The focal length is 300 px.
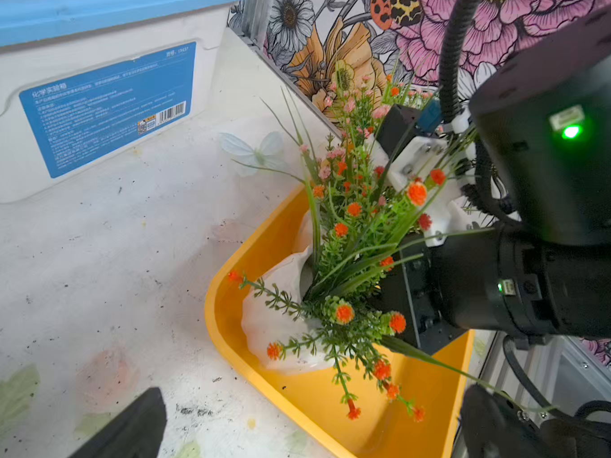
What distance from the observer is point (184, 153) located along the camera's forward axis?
418mm

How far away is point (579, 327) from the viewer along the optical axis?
131mm

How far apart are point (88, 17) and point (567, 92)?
29.1 cm

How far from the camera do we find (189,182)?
15.58 inches

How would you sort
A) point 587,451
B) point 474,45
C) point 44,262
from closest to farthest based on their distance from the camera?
1. point 587,451
2. point 44,262
3. point 474,45

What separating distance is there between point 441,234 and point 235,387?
23.1 centimetres

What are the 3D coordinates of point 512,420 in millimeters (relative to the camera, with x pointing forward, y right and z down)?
(78, 56, 48)

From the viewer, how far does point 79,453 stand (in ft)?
0.22

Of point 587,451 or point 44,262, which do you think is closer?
point 587,451

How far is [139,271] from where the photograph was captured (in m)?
0.32

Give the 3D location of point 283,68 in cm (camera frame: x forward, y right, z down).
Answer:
(68.8, -4.8, -33.7)

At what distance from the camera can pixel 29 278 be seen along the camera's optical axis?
28.1 centimetres

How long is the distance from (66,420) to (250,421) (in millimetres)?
142

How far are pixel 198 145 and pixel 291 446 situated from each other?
1.191 feet

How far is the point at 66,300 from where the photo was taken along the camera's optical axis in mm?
281

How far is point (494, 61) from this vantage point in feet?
1.38

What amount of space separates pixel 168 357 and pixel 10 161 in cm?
21.0

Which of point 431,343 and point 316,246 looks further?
point 316,246

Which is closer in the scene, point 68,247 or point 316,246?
point 316,246

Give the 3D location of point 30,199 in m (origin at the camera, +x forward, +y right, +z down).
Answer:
(0.318, -0.278, -0.027)

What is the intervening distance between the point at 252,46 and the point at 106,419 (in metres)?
0.67

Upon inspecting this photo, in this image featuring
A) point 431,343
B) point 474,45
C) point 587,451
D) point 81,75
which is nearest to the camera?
point 431,343

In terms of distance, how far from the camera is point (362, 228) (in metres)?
0.17
